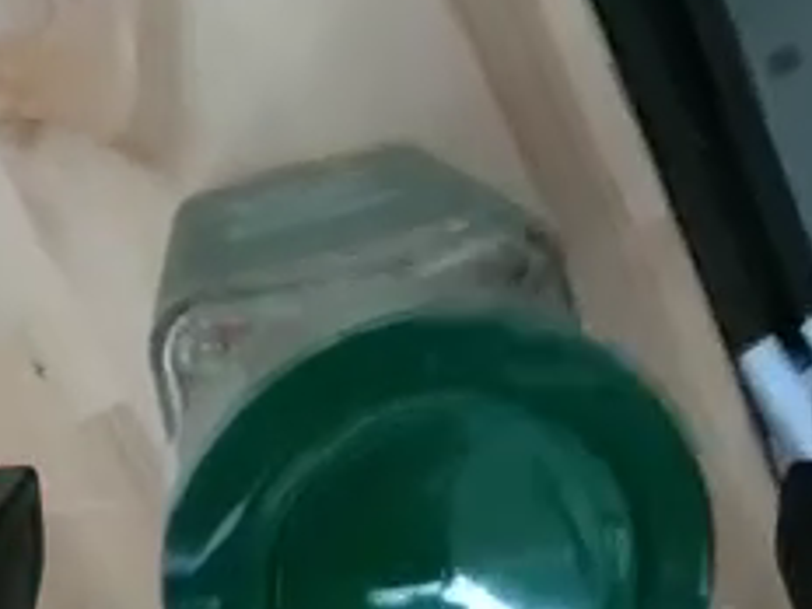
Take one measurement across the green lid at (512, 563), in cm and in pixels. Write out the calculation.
Actual size ≈ 4.2 cm
Endpoints: (166, 563), (708, 563)
Apparent size = 708 - 166 = 542 px
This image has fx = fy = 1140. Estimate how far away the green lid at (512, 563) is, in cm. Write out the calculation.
Distance from the camera = focal length * actual size / apparent size = 1140 * 4.2 / 542 = 8.8 cm
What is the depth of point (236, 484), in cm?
8.6
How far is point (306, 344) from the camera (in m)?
0.09
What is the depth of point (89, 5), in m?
0.18
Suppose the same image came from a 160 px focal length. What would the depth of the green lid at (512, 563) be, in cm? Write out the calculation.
Distance from the camera = focal length * actual size / apparent size = 160 * 4.2 / 542 = 1.2 cm
